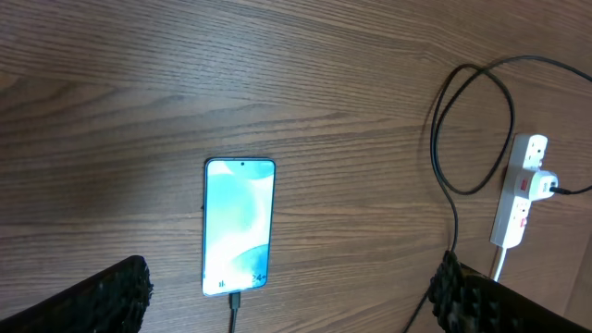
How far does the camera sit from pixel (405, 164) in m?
0.424
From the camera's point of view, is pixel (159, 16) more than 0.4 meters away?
No.
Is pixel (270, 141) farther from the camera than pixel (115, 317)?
Yes.
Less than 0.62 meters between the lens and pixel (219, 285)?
Yes.
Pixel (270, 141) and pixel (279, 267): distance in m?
0.162
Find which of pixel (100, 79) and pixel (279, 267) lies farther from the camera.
pixel (279, 267)
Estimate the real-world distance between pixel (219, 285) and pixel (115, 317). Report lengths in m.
0.276
